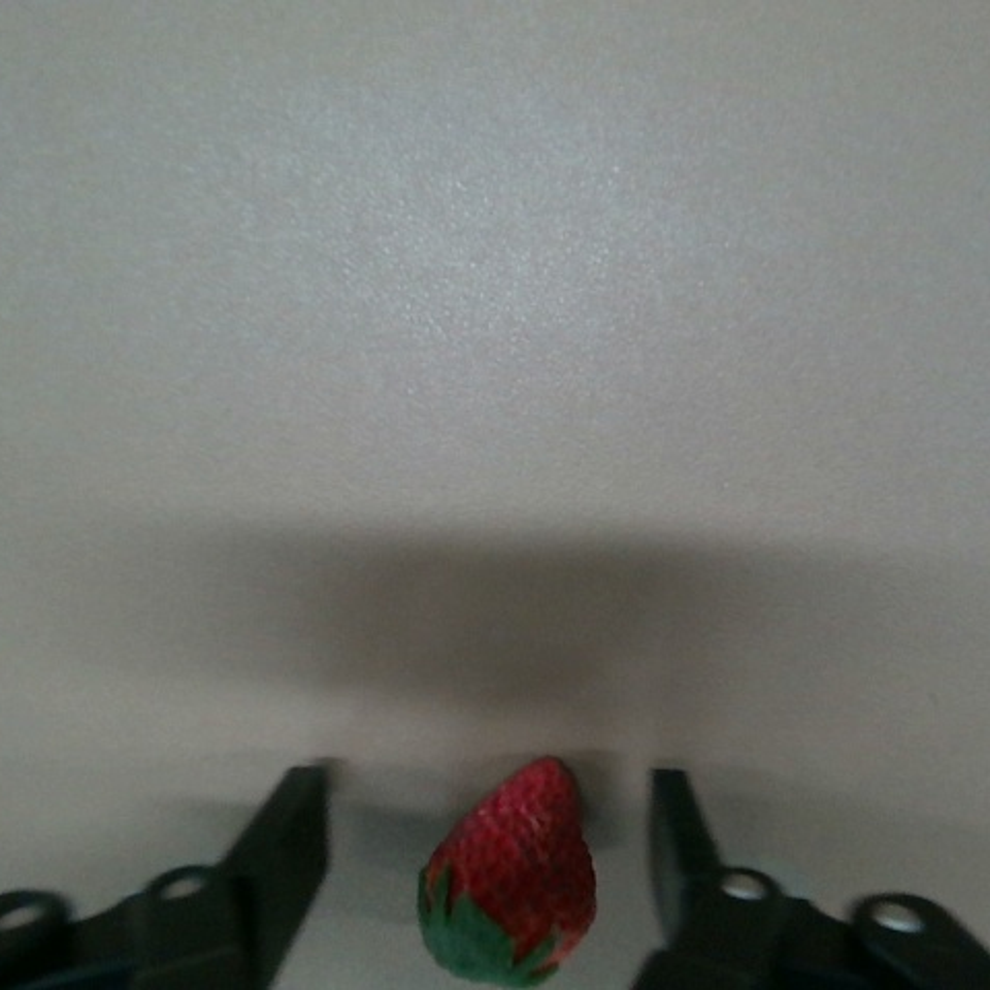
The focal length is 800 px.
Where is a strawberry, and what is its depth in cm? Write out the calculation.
Location: (510, 877)
Edges: (457, 827), (585, 934)
Span in the image = √((585 − 457)² + (934 − 827)²) = 167 px
Real span ≈ 2.9 cm
Distance from the camera = focal length × real span / span in the image = 800 × 2.9 / 167 = 13.9 cm
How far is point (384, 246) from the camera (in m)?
0.144
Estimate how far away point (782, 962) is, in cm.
10.1
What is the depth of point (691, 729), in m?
0.155
